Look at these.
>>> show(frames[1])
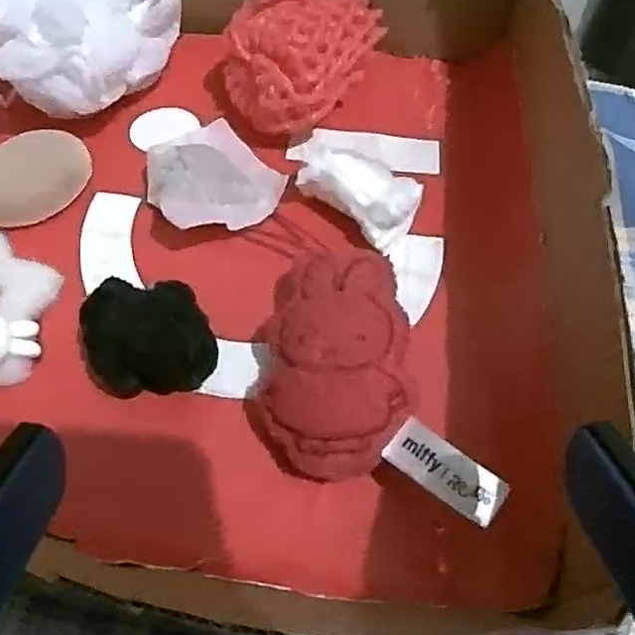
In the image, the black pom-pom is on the left.
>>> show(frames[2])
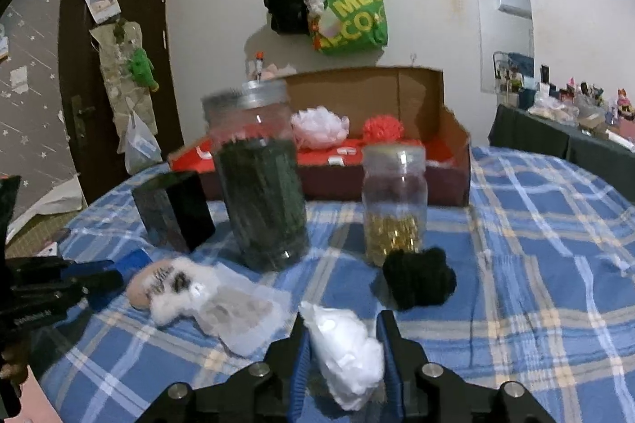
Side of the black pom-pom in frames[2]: right.
